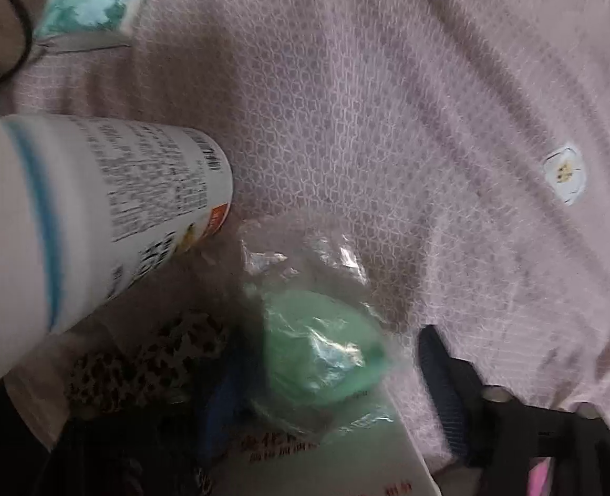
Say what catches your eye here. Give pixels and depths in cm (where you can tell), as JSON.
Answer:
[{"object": "leopard cloth", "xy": [146, 364], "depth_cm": 11.5}, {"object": "canister", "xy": [57, 223]}, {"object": "box", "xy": [324, 491], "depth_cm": 8.0}]

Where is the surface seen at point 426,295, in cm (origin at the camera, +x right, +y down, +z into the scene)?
(5.0, 2.0, 12.7)

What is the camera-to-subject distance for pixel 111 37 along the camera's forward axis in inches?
3.87

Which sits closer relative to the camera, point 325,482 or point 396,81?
point 325,482

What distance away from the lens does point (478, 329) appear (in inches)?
5.18

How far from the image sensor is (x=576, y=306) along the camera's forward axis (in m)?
0.134

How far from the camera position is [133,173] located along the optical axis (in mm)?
66

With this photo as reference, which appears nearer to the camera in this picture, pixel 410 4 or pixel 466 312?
pixel 410 4

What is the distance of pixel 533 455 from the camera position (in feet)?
0.152

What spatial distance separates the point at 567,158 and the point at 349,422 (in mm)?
157

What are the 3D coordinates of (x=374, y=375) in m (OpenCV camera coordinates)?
(0.024, 0.046, 0.108)

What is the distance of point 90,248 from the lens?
53 millimetres

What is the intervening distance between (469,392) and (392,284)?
0.192 ft

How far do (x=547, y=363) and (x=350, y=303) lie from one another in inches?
5.12

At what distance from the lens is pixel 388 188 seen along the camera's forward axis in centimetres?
11.8

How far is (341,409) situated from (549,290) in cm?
12.0

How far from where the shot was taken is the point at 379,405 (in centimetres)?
11.0
